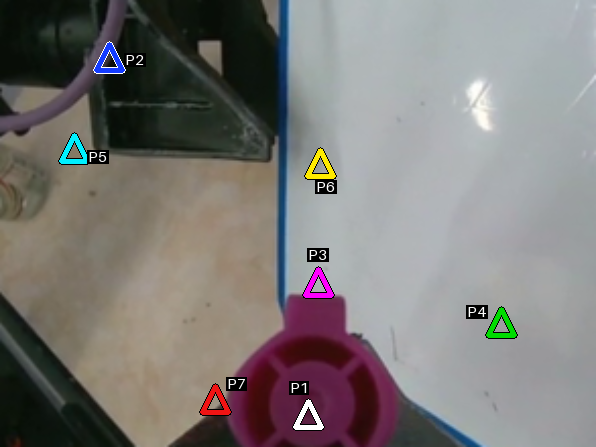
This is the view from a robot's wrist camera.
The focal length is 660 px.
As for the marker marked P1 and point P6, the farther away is point P6.
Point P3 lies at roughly 13.7 inches from the camera.
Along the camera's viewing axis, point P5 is 24.3 inches out.
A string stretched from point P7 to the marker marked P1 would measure 14.7 inches.
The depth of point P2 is 11.6 inches.
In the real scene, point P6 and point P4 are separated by 4.6 inches, point to point.
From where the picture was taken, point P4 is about 10.4 inches away.
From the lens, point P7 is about 16.9 inches away.
